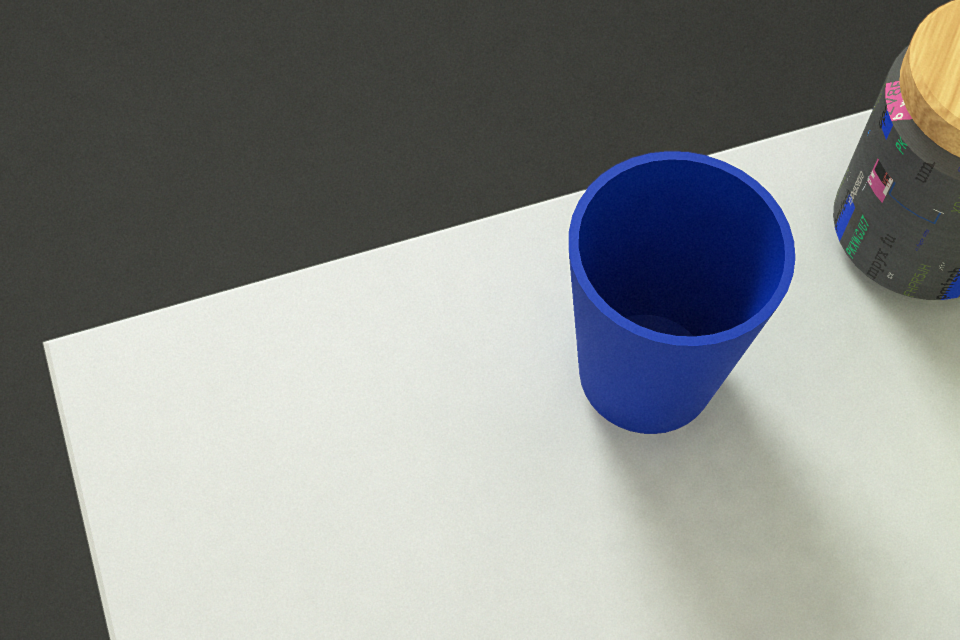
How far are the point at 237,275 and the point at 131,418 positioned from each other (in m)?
0.852

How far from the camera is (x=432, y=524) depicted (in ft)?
1.520

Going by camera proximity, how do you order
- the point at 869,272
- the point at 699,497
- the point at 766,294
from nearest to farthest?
the point at 766,294 → the point at 699,497 → the point at 869,272

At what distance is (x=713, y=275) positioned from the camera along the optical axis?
1.527ft

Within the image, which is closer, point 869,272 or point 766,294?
point 766,294

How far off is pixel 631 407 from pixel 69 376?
18.9cm

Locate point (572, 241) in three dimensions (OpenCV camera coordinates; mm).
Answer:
(27, -23, 417)

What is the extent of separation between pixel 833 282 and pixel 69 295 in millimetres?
941

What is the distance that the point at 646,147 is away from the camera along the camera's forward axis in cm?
139.8

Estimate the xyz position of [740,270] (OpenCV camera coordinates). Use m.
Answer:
(0.082, -0.016, 0.451)

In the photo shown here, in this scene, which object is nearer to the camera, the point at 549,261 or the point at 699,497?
the point at 699,497

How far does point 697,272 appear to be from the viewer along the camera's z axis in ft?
1.543

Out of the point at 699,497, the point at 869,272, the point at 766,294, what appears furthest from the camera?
the point at 869,272

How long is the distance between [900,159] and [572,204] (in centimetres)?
12.2

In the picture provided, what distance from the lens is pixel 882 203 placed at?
472mm

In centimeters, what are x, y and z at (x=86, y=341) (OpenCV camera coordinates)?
(-13.5, 0.7, 49.2)

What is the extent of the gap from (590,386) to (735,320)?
51 millimetres

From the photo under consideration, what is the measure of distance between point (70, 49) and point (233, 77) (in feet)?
0.553

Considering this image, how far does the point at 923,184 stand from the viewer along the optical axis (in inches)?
17.71

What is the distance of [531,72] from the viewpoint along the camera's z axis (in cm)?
143.8

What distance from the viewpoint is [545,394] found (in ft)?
1.595

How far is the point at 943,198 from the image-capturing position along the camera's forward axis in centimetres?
44.9
